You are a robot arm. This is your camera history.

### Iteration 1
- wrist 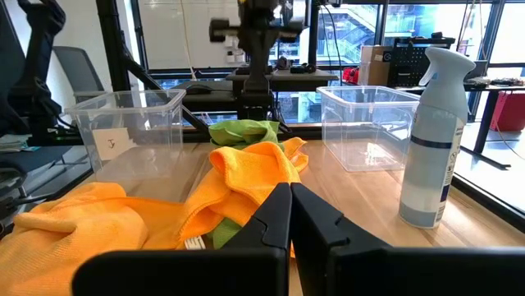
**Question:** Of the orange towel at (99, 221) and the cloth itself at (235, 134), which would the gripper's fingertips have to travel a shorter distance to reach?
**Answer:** The orange towel.


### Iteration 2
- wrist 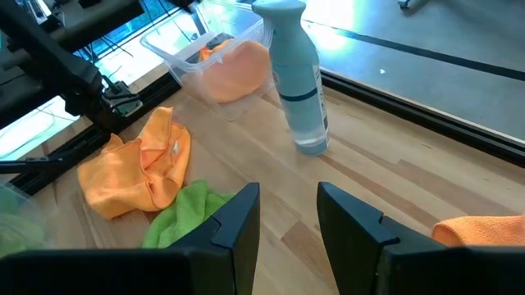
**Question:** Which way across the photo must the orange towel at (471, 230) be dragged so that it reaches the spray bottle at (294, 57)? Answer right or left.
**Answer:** Left.

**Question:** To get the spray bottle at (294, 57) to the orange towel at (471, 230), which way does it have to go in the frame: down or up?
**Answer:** Down.

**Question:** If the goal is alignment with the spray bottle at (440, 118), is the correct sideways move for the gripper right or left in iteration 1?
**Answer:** Right.

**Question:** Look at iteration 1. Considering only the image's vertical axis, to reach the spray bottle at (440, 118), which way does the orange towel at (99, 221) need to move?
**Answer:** Up.

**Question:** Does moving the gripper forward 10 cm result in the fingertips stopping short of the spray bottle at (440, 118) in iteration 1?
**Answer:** Yes.

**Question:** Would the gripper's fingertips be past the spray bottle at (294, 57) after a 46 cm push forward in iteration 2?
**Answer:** Yes.

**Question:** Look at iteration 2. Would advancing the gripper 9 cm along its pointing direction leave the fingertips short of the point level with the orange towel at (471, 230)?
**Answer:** Yes.

